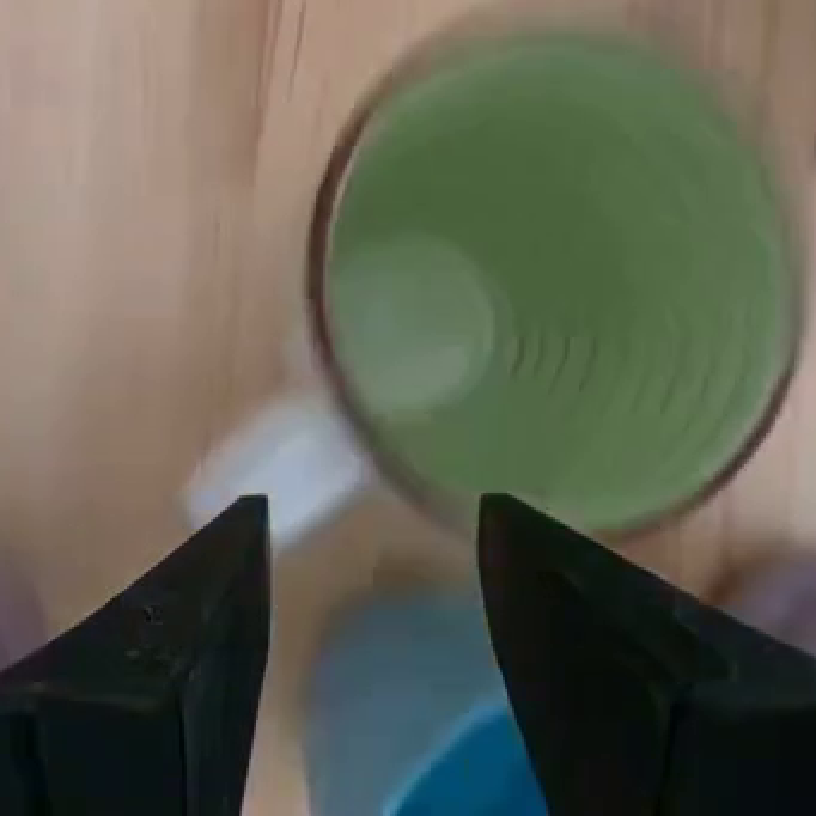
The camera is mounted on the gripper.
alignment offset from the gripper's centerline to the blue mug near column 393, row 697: 0.7 centimeters to the right / 6.2 centimeters down
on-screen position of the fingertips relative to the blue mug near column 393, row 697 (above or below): above
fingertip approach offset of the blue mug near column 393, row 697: 3.4 centimeters
